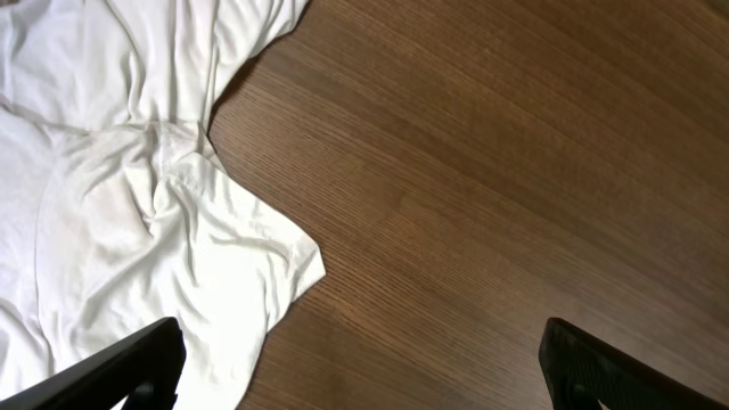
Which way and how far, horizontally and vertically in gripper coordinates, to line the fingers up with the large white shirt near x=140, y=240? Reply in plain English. Aligning the claw with the large white shirt near x=140, y=240 in the gripper's frame takes 13.2 cm left and 4.2 cm down.
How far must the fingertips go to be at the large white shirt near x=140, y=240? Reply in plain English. The fingertips are 17.9 cm from the large white shirt.
